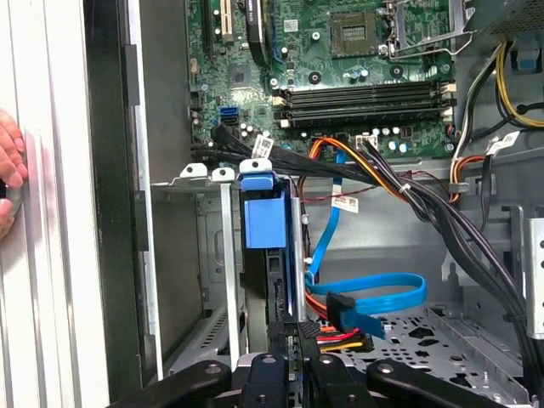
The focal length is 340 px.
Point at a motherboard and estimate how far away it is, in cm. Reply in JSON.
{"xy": [357, 50], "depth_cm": 31.1}
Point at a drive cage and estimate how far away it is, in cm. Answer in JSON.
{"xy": [212, 256], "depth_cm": 34.1}
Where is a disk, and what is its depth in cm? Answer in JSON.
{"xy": [259, 212], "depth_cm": 18.2}
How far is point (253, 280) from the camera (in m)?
0.19
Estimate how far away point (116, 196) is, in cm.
17.1
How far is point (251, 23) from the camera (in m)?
0.25
